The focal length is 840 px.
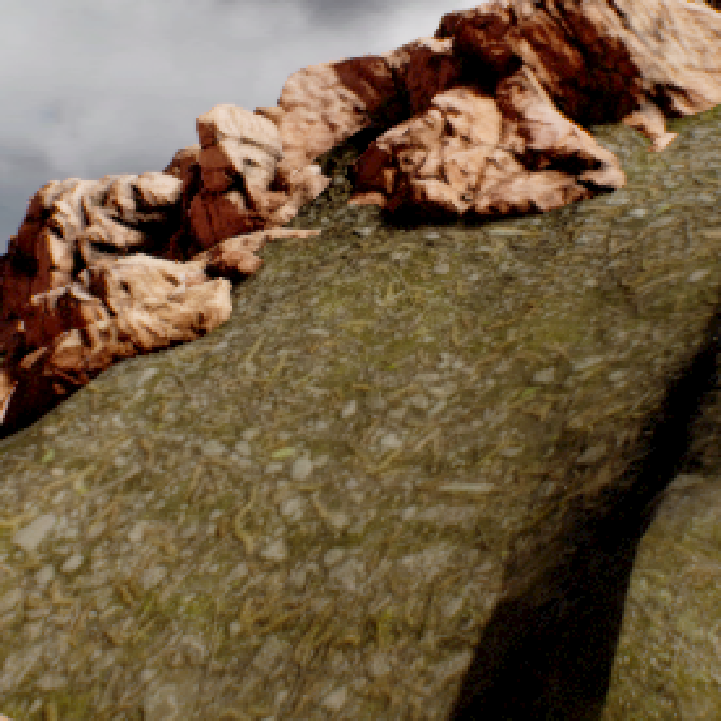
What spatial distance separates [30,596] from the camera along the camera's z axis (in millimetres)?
26194

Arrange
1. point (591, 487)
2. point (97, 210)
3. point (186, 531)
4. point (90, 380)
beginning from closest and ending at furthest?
point (591, 487) < point (186, 531) < point (90, 380) < point (97, 210)

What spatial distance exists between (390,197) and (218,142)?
43.4ft

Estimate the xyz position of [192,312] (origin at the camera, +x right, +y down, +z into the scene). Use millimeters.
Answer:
(-7802, -2453, 38852)

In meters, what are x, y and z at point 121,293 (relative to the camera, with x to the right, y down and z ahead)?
(-13.35, -3.97, 46.78)

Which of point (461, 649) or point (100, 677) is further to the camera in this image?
point (100, 677)

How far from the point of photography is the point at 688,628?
11.9m

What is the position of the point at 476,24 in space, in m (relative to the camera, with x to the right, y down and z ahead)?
(7.20, -20.95, 49.26)

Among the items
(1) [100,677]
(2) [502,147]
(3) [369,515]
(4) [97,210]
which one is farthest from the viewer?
(4) [97,210]

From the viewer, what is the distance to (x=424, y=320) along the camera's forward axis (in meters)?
35.2

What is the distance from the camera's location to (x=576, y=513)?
20.2 meters

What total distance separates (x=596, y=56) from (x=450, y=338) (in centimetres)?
2446

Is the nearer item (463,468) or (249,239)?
(463,468)

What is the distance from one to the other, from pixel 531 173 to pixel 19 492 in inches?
1117

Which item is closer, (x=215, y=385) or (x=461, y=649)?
(x=461, y=649)

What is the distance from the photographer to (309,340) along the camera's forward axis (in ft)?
117

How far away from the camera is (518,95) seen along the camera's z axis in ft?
154

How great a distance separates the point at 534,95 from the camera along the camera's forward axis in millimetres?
46735

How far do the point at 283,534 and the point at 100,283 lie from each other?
26.5 meters

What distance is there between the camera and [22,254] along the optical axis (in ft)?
199

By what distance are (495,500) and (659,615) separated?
11333 mm

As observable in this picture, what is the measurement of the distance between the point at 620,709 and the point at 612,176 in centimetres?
3458

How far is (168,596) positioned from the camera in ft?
81.8
